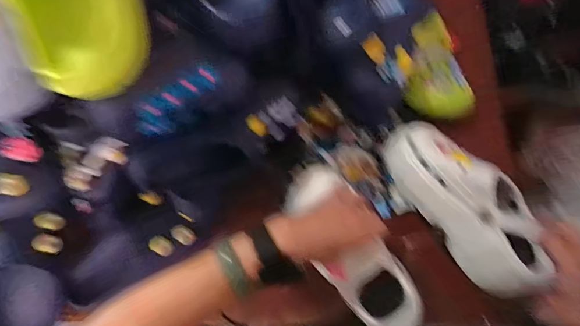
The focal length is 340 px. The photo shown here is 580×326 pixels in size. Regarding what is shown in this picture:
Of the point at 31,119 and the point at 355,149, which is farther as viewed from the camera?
the point at 355,149

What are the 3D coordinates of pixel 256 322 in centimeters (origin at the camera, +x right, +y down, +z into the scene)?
(-5.5, 26.0, 55.7)

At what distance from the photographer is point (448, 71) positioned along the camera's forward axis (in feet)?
2.00

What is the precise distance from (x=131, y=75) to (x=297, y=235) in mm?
225

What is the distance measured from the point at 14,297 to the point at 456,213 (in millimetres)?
619

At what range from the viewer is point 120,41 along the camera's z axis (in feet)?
1.01

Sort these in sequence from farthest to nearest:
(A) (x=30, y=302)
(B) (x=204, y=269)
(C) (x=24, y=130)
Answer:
(A) (x=30, y=302), (C) (x=24, y=130), (B) (x=204, y=269)

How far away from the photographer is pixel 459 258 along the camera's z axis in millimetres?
446

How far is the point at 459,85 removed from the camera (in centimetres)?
60.5

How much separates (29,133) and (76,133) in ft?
0.17

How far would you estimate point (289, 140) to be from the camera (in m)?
0.57

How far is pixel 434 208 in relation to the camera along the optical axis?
0.47 meters

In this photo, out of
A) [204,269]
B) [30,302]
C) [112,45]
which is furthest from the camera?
[30,302]

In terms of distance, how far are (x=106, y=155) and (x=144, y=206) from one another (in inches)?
3.68

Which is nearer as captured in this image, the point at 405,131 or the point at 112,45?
the point at 112,45

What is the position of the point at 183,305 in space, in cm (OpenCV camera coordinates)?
(-10.2, 13.6, 32.4)

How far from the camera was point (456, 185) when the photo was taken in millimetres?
444

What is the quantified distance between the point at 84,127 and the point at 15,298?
26.6 centimetres

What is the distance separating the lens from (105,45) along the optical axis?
1.003ft

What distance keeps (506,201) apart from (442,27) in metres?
0.31

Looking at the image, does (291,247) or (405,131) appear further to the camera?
(405,131)

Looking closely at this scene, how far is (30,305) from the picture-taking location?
49.1 cm

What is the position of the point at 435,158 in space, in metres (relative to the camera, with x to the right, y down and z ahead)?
(0.197, -0.007, 0.468)
